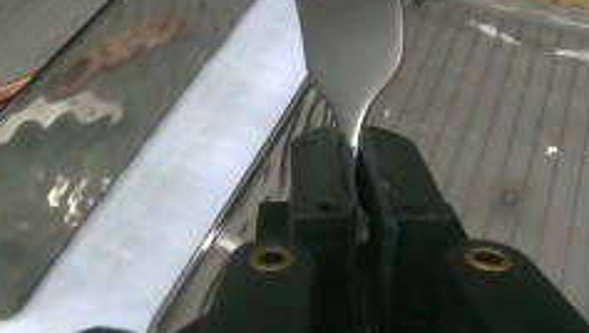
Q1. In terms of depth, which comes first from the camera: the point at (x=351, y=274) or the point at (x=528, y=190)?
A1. point at (x=351, y=274)

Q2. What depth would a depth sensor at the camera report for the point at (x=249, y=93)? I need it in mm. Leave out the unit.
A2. 274

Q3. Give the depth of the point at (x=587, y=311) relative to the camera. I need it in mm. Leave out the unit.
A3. 200

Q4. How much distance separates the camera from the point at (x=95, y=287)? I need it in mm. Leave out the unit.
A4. 215

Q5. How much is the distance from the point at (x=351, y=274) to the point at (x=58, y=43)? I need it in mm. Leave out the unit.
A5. 275

